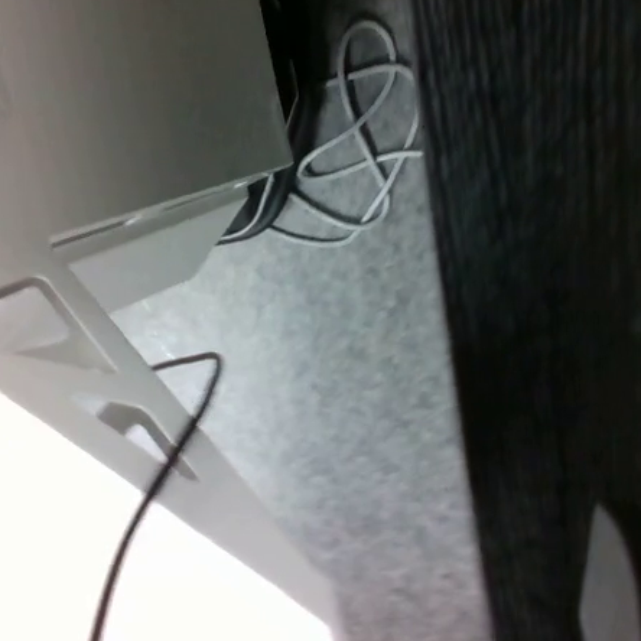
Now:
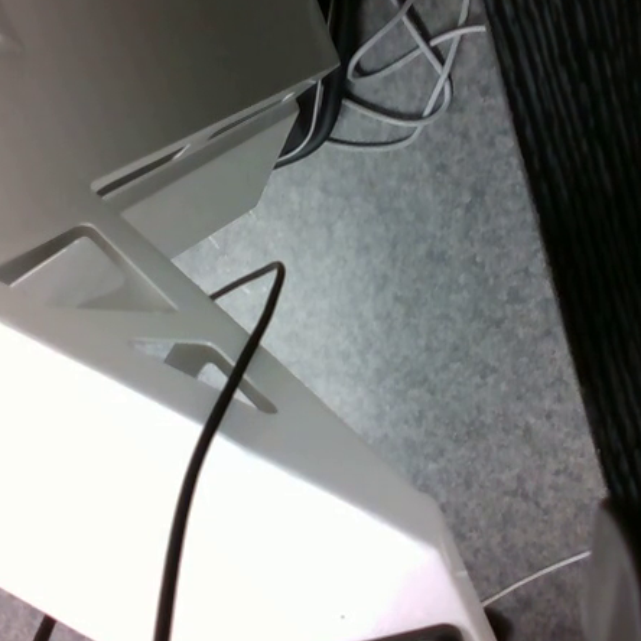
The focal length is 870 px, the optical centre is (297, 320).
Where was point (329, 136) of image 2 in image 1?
[272, 224]
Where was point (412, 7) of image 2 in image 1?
[365, 124]
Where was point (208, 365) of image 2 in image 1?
[137, 426]
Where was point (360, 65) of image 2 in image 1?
[310, 166]
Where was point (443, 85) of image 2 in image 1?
[384, 198]
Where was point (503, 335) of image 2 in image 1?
[408, 437]
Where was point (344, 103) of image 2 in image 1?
[290, 196]
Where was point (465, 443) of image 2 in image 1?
[360, 537]
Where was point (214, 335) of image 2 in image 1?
[147, 400]
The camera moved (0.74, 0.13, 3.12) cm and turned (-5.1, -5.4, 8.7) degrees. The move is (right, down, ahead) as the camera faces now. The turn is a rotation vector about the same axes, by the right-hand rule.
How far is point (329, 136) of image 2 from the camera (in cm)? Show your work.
In image 1: (272, 224)
Lens distortion: small
Corrected for the turn = (272, 224) rotated by (5.1, 5.4, -8.7) degrees = (334, 143)
Parallax in y = 143 - 136 = 7 px, too small to triangulate
Depth ≈ 92.7 cm
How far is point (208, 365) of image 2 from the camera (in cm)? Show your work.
In image 1: (137, 426)
Lens distortion: small
Corrected for the turn = (137, 426) rotated by (5.1, 5.4, -8.7) degrees = (233, 364)
Parallax in x = 233 - 208 = 25 px
Pixels from centre = 233 - 297 = -64 px
Depth = (focal length × move right - pixels from centre × move ahead) / parallax = (870 × 0.74 - (-64) × 3.12) / 25 = (643.8 - (-199.68)) / 25 = 843.48 / 25 = 33.7 cm
